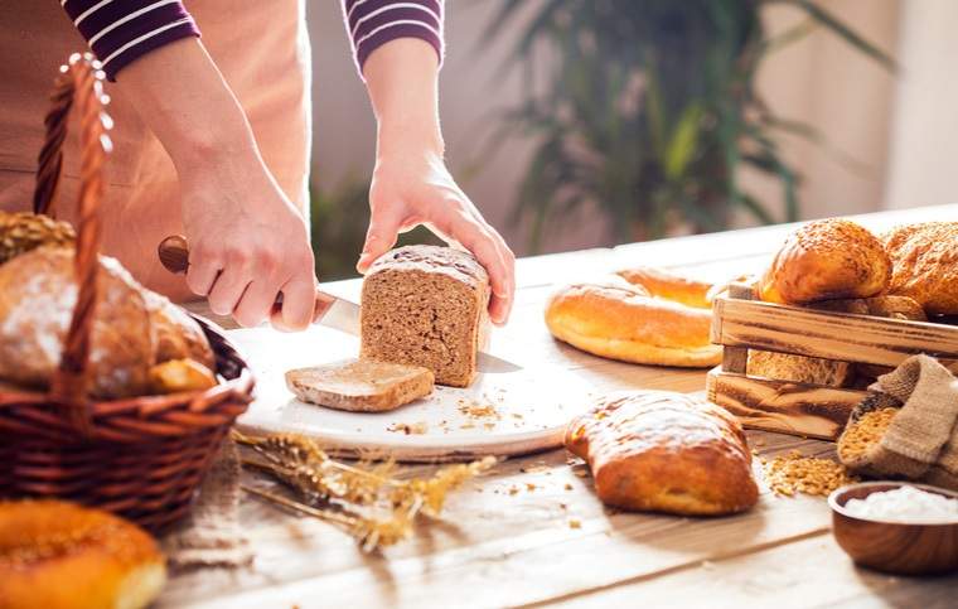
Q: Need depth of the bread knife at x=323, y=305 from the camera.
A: Estimated at 138.5 cm.
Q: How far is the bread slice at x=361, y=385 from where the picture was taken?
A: Looks like 128.1 cm.
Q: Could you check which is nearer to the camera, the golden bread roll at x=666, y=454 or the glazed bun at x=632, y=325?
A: That's the golden bread roll.
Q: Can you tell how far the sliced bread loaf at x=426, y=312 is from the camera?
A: Maybe 138.9 cm.
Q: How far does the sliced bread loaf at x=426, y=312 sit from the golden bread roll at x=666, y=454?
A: I get 32.0 cm.
